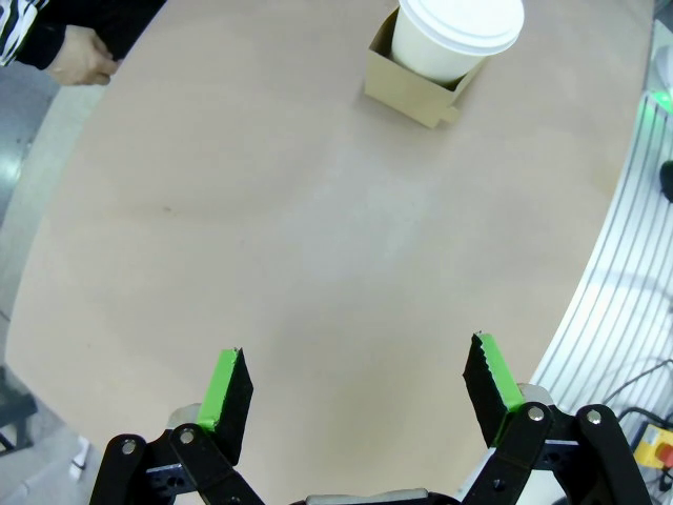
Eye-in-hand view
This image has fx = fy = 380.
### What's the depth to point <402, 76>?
29.4 cm

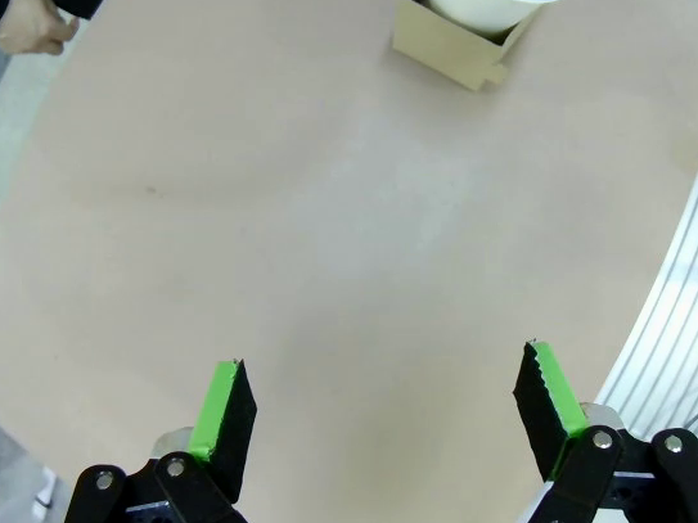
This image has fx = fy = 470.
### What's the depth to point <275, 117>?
37.5 cm

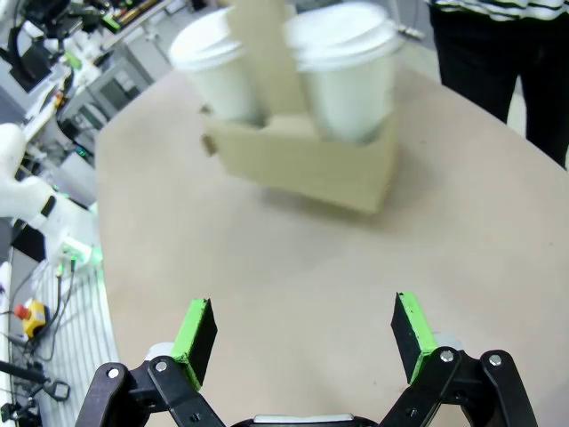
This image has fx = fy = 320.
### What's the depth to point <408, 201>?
34.2 cm

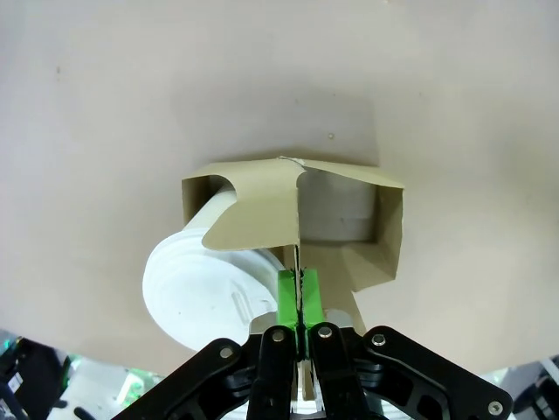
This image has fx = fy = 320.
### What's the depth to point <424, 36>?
27.0 cm

